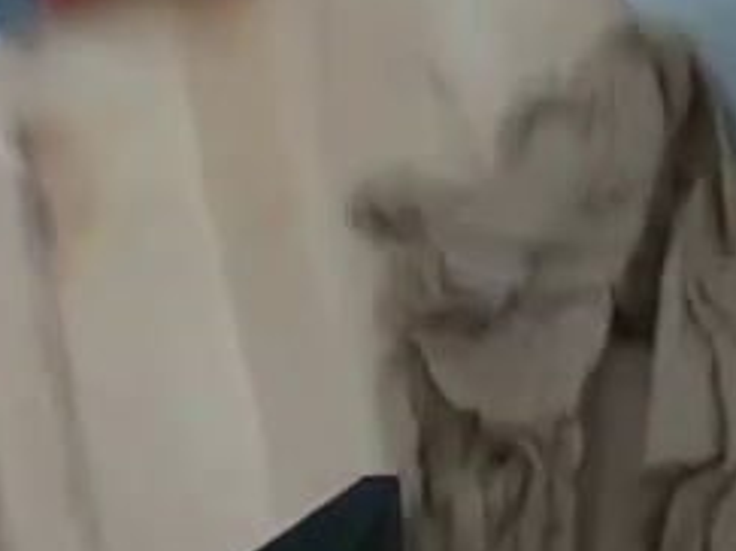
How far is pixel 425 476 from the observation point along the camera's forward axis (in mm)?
131

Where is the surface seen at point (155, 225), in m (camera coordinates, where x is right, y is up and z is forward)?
(-0.032, 0.007, 0.159)

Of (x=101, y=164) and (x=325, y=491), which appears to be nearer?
(x=325, y=491)

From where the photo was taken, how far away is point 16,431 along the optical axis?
5.67 inches

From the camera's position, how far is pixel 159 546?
13.4cm

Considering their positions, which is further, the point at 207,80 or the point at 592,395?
the point at 207,80

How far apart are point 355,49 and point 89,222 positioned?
0.175ft

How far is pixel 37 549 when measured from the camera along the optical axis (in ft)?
0.44

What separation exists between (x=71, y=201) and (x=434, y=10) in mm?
70

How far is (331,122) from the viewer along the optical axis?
0.547 ft

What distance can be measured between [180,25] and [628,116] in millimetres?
81

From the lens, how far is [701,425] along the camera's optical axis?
0.403 ft

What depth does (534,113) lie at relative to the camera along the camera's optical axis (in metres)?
0.15

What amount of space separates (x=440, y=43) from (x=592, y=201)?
1.89 inches

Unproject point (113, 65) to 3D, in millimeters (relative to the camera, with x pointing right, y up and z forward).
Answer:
(-42, 35, 176)

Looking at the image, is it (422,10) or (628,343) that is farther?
(422,10)

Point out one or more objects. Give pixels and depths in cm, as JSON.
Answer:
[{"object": "crumpled brown paper wad", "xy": [583, 458], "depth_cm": 12.5}]

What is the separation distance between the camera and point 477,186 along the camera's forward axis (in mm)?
153
